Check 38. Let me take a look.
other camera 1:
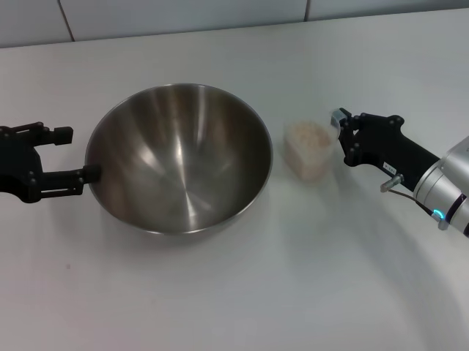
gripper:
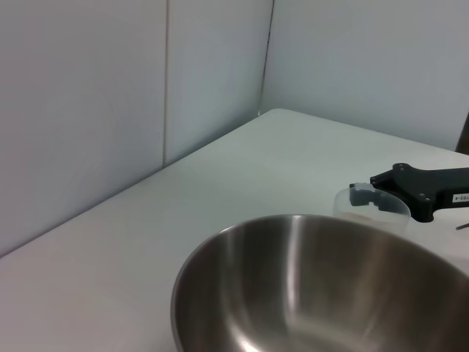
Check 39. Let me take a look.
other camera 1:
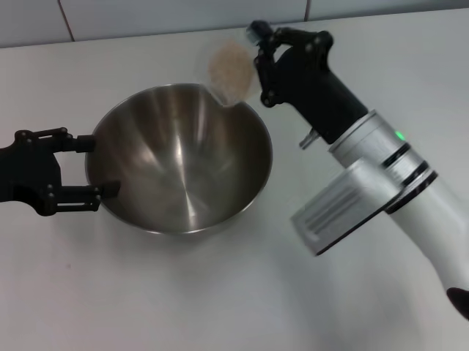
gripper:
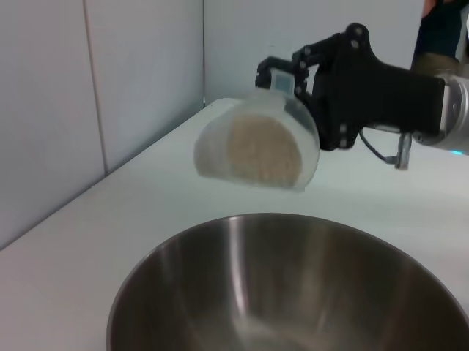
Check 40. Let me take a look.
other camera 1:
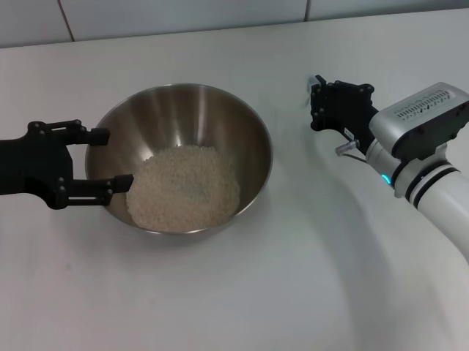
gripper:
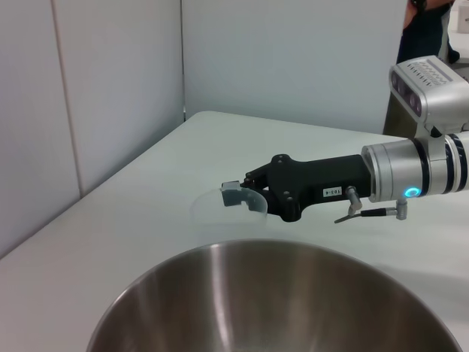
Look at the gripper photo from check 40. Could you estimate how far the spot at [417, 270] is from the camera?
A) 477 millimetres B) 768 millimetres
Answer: A
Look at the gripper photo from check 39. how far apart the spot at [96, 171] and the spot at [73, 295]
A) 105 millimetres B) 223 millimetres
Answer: B
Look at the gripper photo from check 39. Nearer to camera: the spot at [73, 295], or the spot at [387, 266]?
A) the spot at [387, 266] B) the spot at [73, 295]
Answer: A
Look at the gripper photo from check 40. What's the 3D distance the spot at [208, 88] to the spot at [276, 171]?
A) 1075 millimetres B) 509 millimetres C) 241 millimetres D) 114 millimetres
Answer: B
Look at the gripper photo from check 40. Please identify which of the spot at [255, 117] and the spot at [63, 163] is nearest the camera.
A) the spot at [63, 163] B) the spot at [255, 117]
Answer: A
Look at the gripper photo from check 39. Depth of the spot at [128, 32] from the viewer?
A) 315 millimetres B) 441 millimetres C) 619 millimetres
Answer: C
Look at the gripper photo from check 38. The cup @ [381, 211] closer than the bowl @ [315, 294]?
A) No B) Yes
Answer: A
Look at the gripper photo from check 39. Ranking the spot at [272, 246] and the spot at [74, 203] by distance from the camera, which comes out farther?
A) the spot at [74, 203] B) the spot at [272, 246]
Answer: A
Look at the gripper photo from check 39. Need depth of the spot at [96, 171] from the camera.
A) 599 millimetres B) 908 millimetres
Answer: A
